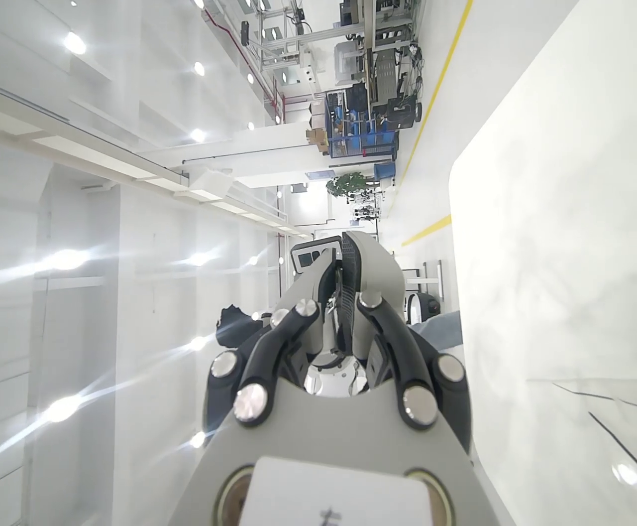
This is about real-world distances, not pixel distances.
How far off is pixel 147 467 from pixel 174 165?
17.505 feet

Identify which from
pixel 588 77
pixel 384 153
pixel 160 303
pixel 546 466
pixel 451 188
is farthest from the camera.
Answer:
pixel 384 153

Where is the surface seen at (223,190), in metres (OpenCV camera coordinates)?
(-2.550, -1.242, 4.906)

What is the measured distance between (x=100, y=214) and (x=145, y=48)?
9.211ft

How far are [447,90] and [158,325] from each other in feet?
17.272

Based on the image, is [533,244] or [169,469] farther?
[169,469]

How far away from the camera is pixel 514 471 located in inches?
11.99

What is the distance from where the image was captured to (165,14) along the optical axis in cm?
374.3

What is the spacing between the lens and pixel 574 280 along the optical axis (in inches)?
8.17

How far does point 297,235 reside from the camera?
7.450 meters

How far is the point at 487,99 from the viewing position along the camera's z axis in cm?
152.0

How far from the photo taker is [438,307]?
2.650 m

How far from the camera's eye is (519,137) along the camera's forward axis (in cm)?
28.0

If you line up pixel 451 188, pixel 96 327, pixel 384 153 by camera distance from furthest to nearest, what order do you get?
1. pixel 384 153
2. pixel 96 327
3. pixel 451 188

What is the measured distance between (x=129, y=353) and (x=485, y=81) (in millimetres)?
5290

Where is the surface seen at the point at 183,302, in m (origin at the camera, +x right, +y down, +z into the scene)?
(-2.916, 1.063, 4.183)

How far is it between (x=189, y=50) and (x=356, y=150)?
3.706m

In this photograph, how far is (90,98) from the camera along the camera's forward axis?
3.135 metres

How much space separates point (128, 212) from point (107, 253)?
75.5 centimetres

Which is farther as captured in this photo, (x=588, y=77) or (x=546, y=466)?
(x=546, y=466)

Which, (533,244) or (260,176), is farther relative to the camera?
(260,176)

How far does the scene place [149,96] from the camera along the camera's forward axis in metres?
3.744

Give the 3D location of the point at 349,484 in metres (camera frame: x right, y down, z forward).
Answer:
(0.002, 0.050, 0.046)
